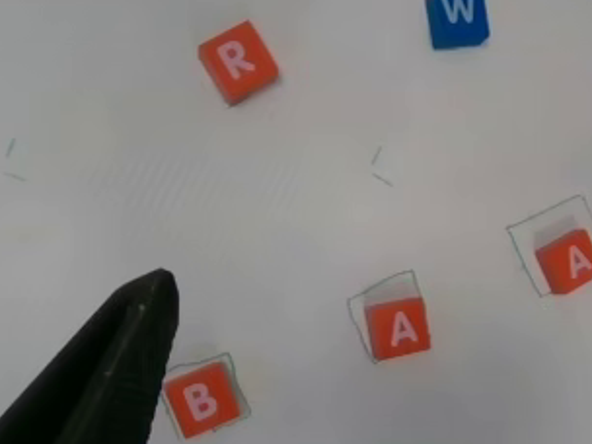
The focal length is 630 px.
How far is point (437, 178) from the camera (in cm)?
36.1
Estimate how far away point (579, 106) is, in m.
0.387
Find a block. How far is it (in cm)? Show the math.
Pixel: (236, 55)
Edges: (222, 34), (256, 91)
Apparent size = sqrt((256 - 222)^2 + (91 - 34)^2) = 66 px
Actual size ≈ 3.2 cm
Depth = focal length * actual size / apparent size = 630 * 3.2 / 66 = 30.5 cm
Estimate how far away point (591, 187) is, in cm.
39.0
